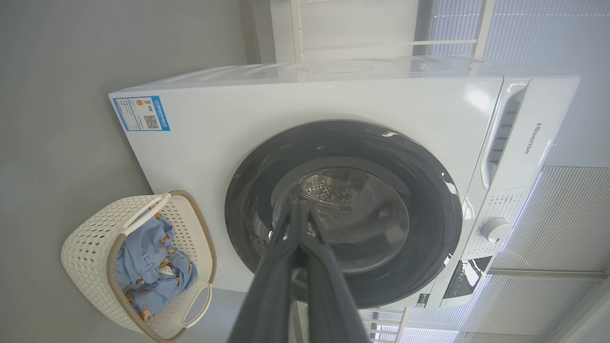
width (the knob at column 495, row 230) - 5 cm.
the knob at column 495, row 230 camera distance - 46 cm.
